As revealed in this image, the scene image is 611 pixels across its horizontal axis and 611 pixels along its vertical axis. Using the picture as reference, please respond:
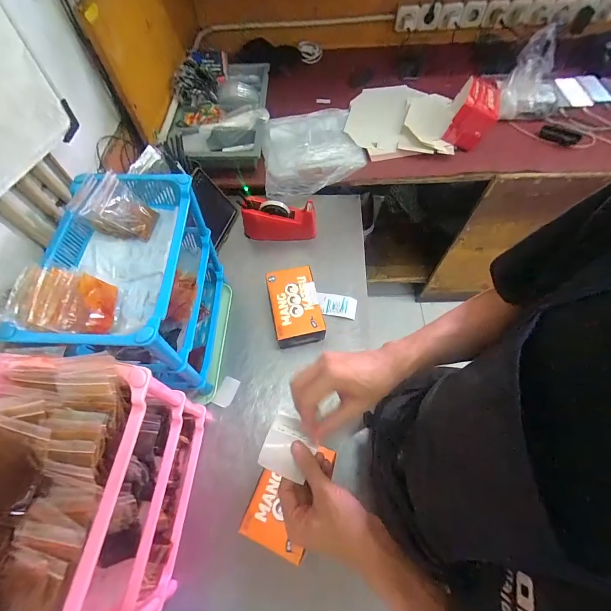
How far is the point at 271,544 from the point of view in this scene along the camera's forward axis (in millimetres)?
527

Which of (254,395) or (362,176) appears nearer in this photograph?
(254,395)

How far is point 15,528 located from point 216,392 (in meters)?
0.382

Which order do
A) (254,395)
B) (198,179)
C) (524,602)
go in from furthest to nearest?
(198,179) > (254,395) > (524,602)

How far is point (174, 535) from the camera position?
0.542 m

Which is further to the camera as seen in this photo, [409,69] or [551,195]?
[409,69]

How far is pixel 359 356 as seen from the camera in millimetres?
379

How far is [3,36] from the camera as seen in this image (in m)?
0.414

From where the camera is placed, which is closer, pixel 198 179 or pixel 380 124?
pixel 198 179

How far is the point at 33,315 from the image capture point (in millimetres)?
389

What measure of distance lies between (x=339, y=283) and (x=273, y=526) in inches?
41.72

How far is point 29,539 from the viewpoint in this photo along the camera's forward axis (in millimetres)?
317

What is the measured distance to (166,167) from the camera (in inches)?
29.91

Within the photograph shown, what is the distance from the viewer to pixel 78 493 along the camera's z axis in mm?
337

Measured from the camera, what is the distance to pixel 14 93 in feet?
1.426

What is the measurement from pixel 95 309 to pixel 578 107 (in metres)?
1.506

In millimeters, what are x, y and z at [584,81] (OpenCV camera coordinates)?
(984, -795, 1087)

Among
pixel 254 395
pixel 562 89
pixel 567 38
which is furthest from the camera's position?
pixel 567 38

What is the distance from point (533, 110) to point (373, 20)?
0.700 m

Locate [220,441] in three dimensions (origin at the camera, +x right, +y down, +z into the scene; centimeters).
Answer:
(-17.4, 27.4, 63.8)

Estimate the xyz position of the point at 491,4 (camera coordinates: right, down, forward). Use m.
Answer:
(0.651, -1.061, 1.060)

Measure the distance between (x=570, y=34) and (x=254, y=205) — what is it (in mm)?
1434

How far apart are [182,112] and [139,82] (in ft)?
0.480
